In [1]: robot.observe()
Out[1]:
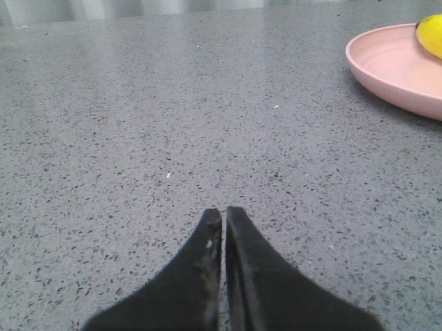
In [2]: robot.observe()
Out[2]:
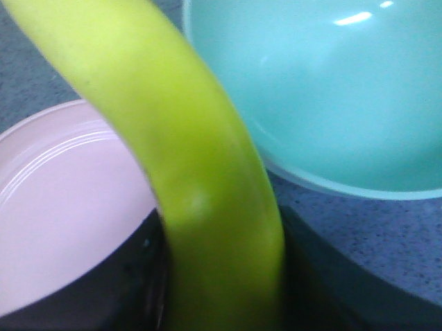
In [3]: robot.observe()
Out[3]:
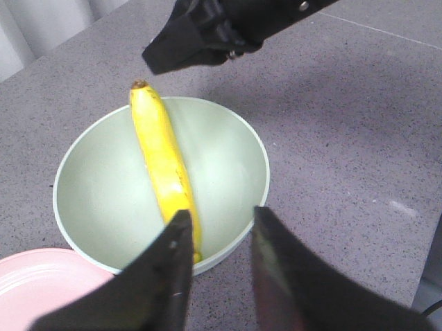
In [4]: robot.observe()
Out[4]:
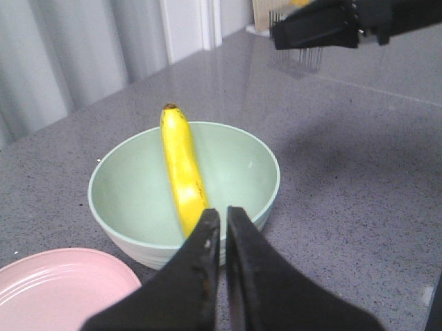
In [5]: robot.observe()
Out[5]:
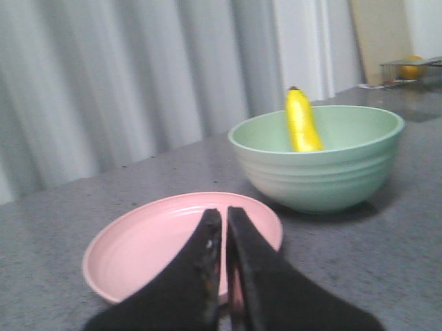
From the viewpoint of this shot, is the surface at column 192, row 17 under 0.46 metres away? Nope.
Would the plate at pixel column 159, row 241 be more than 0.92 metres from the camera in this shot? Nope.
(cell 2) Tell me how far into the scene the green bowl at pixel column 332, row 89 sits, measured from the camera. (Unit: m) Around 0.243 metres.
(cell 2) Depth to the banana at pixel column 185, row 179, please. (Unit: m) Around 0.087 metres.
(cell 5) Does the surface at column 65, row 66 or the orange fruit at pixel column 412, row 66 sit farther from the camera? The orange fruit at pixel column 412, row 66.
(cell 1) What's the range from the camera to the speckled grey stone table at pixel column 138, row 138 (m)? Around 0.263 metres.
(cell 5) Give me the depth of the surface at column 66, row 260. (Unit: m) Around 0.389 metres.
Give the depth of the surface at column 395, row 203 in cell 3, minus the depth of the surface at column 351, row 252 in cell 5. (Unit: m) 0.066 metres.
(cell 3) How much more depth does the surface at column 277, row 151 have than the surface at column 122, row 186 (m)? Around 0.066 metres.
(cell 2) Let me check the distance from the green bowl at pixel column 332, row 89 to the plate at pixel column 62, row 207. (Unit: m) Around 0.203 metres.
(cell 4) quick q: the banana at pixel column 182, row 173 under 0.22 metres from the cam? Nope.
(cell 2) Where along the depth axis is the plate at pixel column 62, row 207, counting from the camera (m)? Around 0.231 metres.
